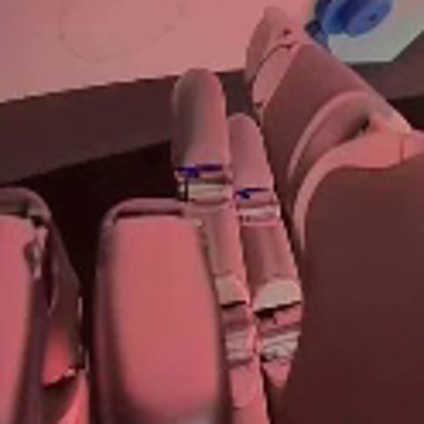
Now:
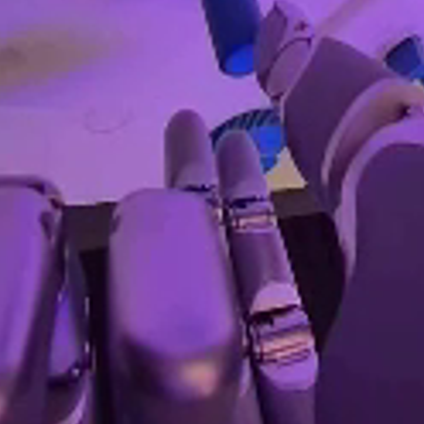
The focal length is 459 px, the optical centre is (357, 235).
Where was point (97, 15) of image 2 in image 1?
out of view
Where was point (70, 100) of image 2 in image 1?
out of view
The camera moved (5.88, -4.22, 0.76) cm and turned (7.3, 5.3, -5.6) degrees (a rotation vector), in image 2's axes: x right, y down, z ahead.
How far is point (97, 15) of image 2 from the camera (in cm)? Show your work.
In image 1: out of view, so can't triangulate
Depth ~ 14.2 cm
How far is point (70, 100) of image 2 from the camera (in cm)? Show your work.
In image 1: out of view, so can't triangulate
Depth ~ 17.3 cm
